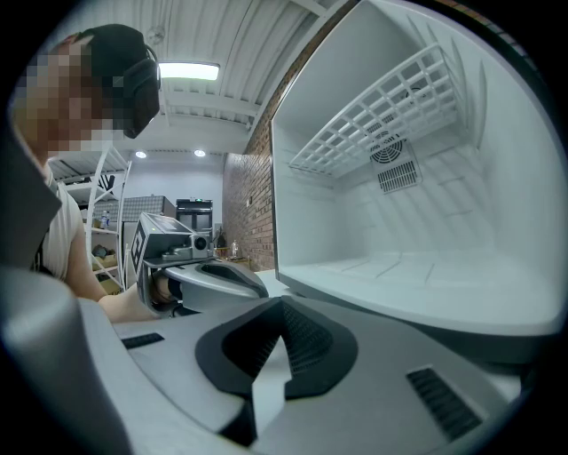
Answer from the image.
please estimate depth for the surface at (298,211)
Roughly 322mm.
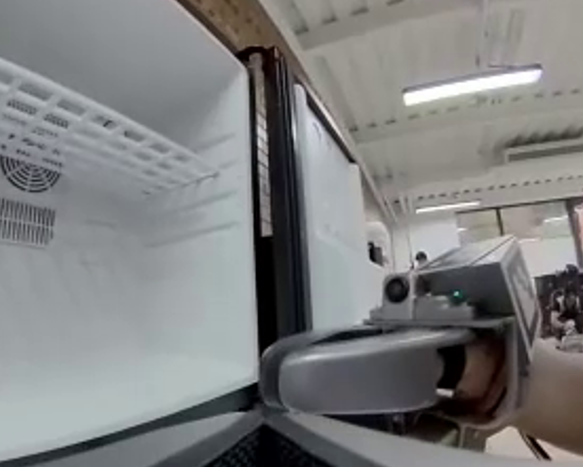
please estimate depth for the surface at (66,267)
Roughly 324mm.
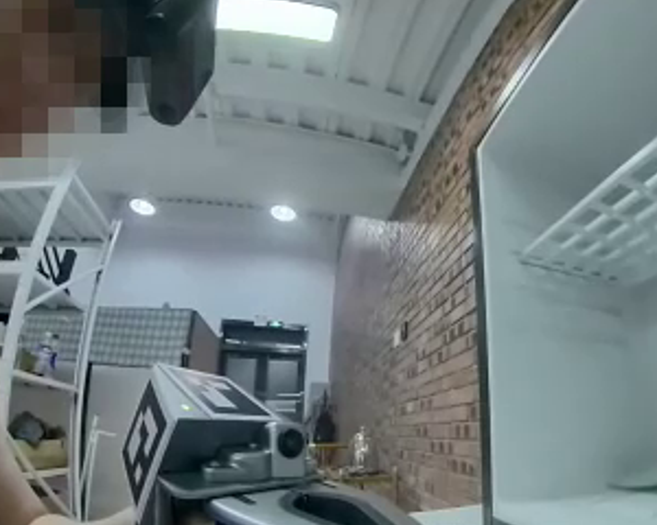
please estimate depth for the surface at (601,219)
Roughly 232mm.
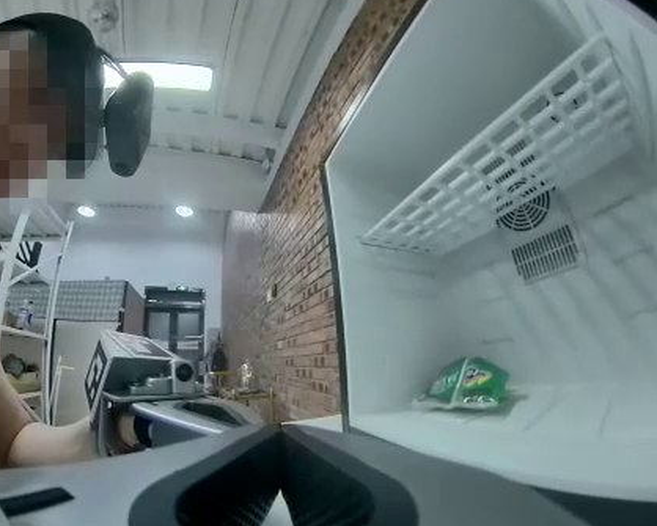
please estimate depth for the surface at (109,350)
Roughly 143mm.
